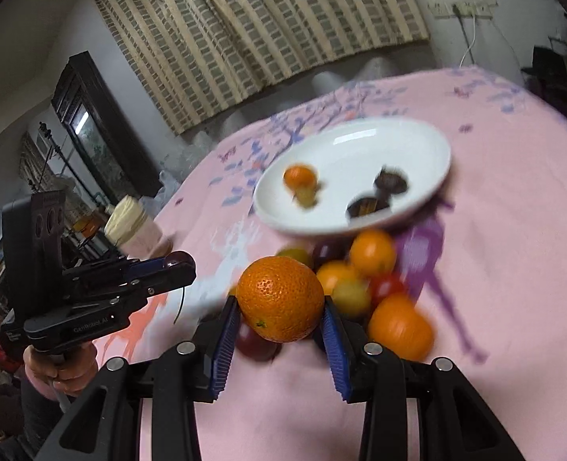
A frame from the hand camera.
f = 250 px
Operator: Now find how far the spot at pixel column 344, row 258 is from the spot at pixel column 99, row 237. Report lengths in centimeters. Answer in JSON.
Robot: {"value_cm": 330.3}
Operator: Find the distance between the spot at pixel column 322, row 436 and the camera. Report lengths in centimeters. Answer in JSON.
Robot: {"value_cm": 11.3}
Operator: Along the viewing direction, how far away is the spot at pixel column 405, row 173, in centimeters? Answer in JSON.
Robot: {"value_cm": 26.1}
